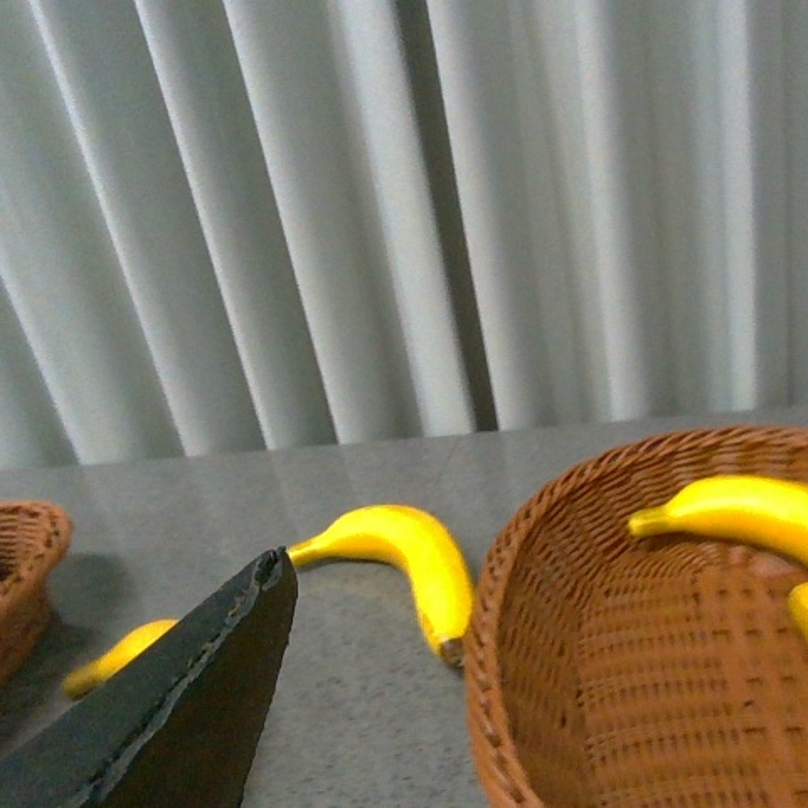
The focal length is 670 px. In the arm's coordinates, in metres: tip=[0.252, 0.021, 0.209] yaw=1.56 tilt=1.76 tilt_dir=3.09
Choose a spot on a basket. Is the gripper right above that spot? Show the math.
Basket: at (642, 672)
Spot straight below the gripper: below the image
Gap right in the image ≈ 0.037 m
Gap up in the image ≈ 0.177 m
Image right, in the arm's axes = (cos(yaw), sin(yaw)) = (cos(1.56), sin(1.56)) = (0.011, 1.000)
Image up, in the arm's axes = (-sin(yaw), cos(yaw)) = (-1.000, 0.011)
Move = gap right · image right + gap up · image up = 0.037 · (0.011, 1.000) + 0.177 · (-1.000, 0.011) = (-0.177, 0.039) m
Goal = tip + move = (0.252, 0.021) + (-0.177, 0.039) = (0.075, 0.060) m
Distance to move = √((-0.177)² + 0.039²) = 0.181 m
Lined up (within 0.02 m)? 0.181 ≥ 0.02, so no
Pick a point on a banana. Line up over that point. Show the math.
Banana: at (406, 537)
Spot straight below the gripper: below the image
Gap right in the image ≈ -0.086 m
Gap up in the image ≈ 0.290 m
Image right, in the arm's axes = (cos(yaw), sin(yaw)) = (cos(1.56), sin(1.56)) = (0.011, 1.000)
Image up, in the arm's axes = (-sin(yaw), cos(yaw)) = (-1.000, 0.011)
Move = gap right · image right + gap up · image up = -0.086 · (0.011, 1.000) + 0.290 · (-1.000, 0.011) = (-0.291, -0.083) m
Goal = tip + move = (0.252, 0.021) + (-0.291, -0.083) = (-0.039, -0.062) m
Distance to move = √((-0.291)² + (-0.083)²) = 0.303 m
Already lined up (within 0.02 m)? 0.303 ≥ 0.02, so no
